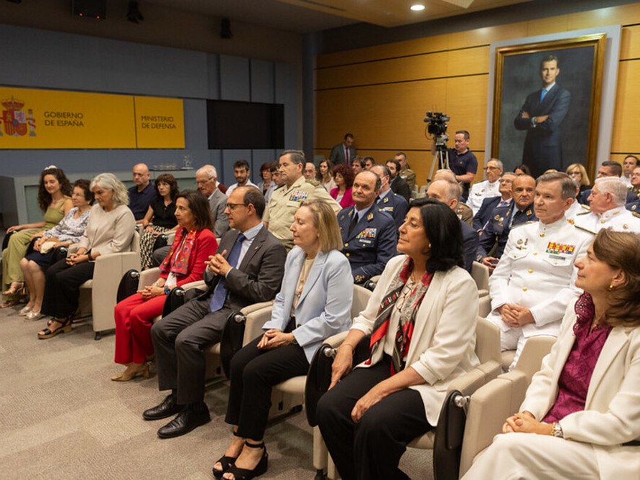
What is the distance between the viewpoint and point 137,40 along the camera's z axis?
8740mm

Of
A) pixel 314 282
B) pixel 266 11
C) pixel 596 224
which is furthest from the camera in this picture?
pixel 266 11

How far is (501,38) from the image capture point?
772 cm

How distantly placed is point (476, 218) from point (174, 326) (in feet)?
9.20

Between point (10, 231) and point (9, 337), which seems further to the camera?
point (10, 231)

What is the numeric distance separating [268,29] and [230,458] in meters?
9.64

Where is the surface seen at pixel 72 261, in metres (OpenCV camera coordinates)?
(-2.03, 0.18, 4.22)

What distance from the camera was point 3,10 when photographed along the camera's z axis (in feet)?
24.3

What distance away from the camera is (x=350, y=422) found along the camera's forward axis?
1973 millimetres

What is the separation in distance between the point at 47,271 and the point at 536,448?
402cm

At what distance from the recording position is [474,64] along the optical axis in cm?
809

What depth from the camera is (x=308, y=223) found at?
2514 millimetres

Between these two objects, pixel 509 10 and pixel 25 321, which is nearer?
pixel 25 321

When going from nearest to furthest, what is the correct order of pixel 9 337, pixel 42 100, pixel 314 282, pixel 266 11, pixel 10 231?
pixel 314 282
pixel 9 337
pixel 10 231
pixel 42 100
pixel 266 11

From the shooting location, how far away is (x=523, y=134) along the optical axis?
24.5ft

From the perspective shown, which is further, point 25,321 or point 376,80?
point 376,80

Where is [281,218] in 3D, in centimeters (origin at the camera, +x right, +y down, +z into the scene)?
(-34, -18, 444)

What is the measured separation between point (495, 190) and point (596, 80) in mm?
2523

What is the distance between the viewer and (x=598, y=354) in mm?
1615

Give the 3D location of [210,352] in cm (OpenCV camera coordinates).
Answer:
(-61, 63, 287)

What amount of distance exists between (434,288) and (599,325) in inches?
23.5

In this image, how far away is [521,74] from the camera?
24.2 feet

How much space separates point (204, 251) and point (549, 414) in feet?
7.68
